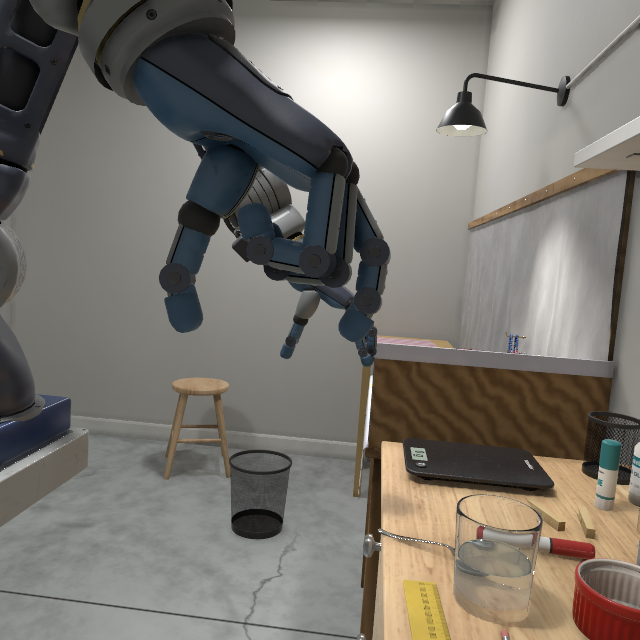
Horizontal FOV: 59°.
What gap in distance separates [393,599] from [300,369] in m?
2.682

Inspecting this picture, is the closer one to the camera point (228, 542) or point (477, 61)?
point (228, 542)

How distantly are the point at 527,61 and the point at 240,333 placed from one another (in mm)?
1978

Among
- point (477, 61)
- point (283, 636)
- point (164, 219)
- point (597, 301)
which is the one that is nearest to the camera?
point (597, 301)

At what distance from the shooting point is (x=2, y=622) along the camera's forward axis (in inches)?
65.54

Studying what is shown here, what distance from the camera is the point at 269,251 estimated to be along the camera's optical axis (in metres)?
0.226

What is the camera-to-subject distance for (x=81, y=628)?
1.662 m

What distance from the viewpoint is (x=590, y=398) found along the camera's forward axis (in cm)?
112.7

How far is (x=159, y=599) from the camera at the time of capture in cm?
182.4

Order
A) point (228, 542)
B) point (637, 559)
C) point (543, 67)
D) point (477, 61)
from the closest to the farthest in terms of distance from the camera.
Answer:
point (637, 559)
point (543, 67)
point (228, 542)
point (477, 61)

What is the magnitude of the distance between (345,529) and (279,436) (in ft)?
3.170

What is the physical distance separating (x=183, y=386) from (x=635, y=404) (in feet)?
7.274

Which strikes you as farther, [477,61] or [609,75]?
[477,61]

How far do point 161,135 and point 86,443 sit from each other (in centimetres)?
284.9

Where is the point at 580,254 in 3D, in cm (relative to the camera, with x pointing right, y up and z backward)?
(60.6, 15.2, -131.1)

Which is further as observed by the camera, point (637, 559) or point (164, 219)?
point (164, 219)

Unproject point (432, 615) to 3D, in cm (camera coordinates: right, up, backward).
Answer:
(10.4, -27.3, -52.2)

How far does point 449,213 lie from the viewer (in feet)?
10.017

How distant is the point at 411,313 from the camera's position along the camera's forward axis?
3.127 metres

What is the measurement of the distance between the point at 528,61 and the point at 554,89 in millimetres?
569

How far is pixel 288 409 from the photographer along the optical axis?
10.677 feet

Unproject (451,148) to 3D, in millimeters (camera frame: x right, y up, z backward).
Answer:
(704, 919, -3020)

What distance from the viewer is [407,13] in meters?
2.977
